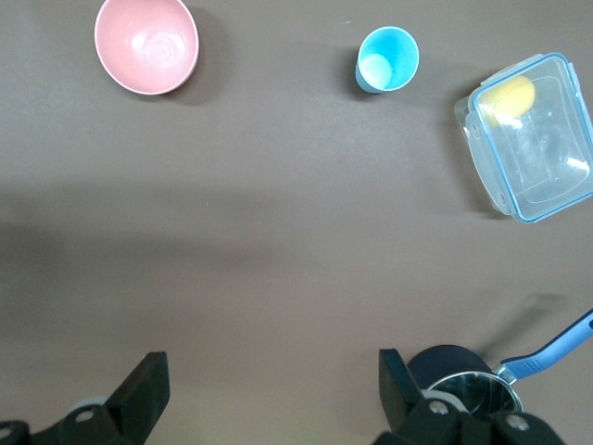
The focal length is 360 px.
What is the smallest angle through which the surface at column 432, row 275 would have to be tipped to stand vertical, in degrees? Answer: 90
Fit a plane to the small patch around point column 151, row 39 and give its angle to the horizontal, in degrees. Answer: 12
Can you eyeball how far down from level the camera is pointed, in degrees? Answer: 79
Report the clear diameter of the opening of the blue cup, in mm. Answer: 67
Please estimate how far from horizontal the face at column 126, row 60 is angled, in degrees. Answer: 43
